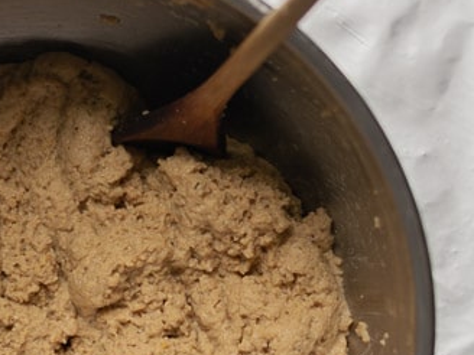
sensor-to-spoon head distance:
28.7 inches
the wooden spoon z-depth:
26.6 inches
